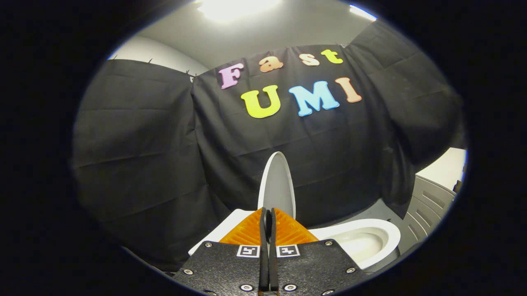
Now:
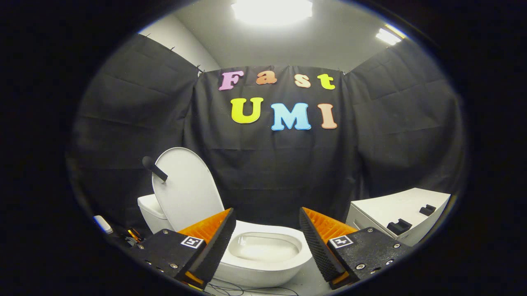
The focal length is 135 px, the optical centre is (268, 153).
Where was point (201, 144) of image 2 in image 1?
[224, 154]
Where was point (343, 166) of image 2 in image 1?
[380, 139]
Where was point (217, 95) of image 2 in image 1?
[223, 95]
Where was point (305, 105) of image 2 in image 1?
[324, 82]
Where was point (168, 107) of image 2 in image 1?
[171, 122]
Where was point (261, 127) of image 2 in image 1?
[286, 116]
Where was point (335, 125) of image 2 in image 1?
[359, 97]
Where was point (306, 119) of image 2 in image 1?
[331, 97]
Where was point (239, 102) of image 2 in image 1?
[252, 95]
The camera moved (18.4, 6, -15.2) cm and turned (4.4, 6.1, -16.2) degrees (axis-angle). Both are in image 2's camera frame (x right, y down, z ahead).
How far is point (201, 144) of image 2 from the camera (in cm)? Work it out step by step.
Same point in image 1: (224, 154)
Lens distortion: too large to triangulate
Depth ≈ 121.6 cm
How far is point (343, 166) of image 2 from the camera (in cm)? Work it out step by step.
Same point in image 1: (380, 139)
Lens distortion: too large to triangulate
Depth ≈ 118.6 cm
